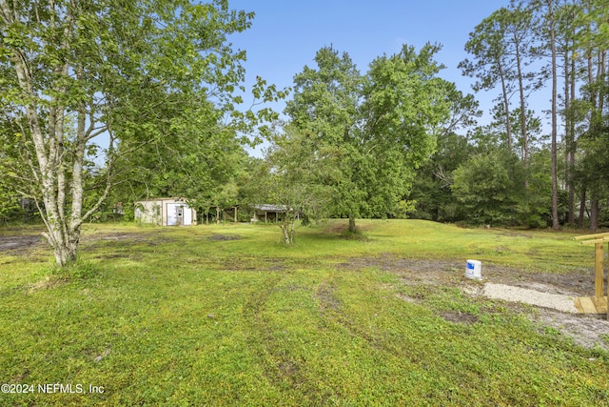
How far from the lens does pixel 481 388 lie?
8.97 ft

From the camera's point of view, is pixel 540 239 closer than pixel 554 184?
Yes

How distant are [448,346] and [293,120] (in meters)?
13.3

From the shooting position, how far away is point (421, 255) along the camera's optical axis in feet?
34.1

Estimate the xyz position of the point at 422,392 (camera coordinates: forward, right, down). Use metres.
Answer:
(2.68, 1.25, 2.00)

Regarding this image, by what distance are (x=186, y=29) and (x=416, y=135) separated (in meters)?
12.3

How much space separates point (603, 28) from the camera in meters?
3.96

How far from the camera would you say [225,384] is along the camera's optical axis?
2781 mm

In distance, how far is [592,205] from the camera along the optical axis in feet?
62.0

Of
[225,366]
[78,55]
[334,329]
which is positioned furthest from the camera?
[78,55]

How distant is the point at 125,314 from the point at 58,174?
3.82 meters

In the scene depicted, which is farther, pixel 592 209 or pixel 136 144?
pixel 592 209

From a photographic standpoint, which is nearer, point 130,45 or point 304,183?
point 130,45

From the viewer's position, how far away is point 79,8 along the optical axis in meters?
5.39

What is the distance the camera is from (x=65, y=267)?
19.9 ft

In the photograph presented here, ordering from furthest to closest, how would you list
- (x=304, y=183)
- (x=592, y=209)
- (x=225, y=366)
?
(x=592, y=209)
(x=304, y=183)
(x=225, y=366)

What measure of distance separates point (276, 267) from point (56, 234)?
18.2ft

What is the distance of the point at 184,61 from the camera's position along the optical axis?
5828mm

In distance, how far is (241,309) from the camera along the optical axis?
15.8ft

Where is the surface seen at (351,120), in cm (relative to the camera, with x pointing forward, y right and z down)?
(1421, 266, -467)

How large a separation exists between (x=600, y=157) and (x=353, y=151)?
53.9 feet

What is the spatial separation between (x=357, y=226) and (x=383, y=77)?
468 inches

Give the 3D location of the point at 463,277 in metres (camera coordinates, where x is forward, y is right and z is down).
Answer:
(7.01, 4.44, 2.07)
